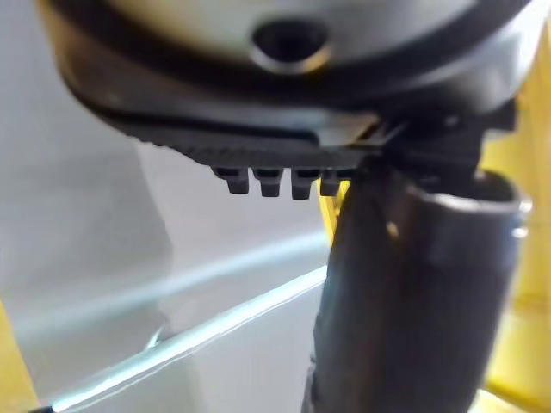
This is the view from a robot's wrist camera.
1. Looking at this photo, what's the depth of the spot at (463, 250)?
Looking through the camera, the spot at (463, 250) is about 0.041 metres away.
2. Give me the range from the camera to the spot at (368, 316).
The distance from the camera to the spot at (368, 316) is 0.051 metres.
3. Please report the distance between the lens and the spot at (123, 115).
Along the camera's viewing axis, the spot at (123, 115) is 0.044 metres out.
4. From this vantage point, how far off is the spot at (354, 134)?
In this image, the depth of the spot at (354, 134) is roughly 0.044 metres.
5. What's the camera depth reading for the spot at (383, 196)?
The range from the camera to the spot at (383, 196) is 0.047 metres.
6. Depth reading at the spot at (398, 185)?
The camera sees the spot at (398, 185) at a depth of 0.044 metres.
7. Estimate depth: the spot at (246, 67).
From where the picture was taken, the spot at (246, 67) is about 0.039 metres away.
